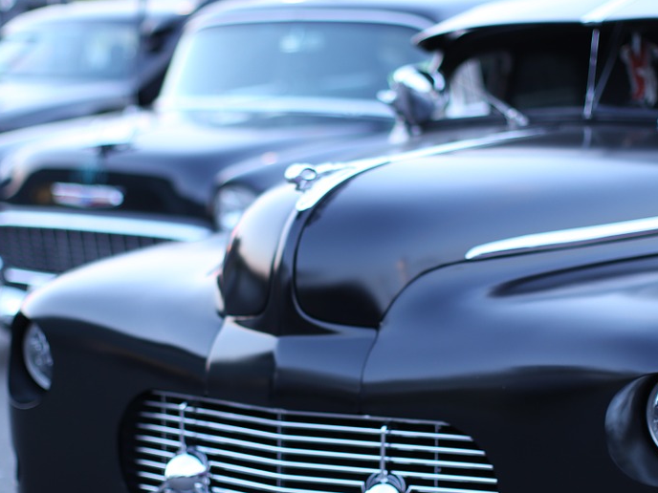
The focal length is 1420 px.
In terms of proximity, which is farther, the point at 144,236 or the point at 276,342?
the point at 144,236

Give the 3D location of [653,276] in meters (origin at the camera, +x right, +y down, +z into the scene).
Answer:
(0.70, 0.06, 3.04)

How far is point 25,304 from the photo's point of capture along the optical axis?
11.7ft

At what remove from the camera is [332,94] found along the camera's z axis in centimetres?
668

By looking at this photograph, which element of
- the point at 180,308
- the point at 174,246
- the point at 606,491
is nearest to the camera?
the point at 606,491

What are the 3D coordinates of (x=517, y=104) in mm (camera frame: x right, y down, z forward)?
(610, -459, 4589)

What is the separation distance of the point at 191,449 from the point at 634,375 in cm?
101

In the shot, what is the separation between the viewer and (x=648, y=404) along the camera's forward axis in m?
2.65

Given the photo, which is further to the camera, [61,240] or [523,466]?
[61,240]

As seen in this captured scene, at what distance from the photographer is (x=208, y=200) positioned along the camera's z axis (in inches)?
232

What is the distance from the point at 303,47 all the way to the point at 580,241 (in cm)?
390

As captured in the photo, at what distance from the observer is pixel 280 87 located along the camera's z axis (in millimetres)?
6881

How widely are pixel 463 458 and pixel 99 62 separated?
7.35 meters

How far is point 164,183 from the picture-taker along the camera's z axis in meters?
6.03

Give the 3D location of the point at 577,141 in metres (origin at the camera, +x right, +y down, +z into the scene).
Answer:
(0.67, -0.28, 3.85)

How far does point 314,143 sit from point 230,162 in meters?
0.39

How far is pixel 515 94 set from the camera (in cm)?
461

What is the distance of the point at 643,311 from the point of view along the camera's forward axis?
9.24ft

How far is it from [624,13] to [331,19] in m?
2.80

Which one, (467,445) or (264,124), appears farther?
(264,124)

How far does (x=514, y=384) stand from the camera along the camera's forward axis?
2751mm

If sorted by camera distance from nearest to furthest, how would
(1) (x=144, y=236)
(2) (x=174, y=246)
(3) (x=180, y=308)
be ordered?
(3) (x=180, y=308)
(2) (x=174, y=246)
(1) (x=144, y=236)

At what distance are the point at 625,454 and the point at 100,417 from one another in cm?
124
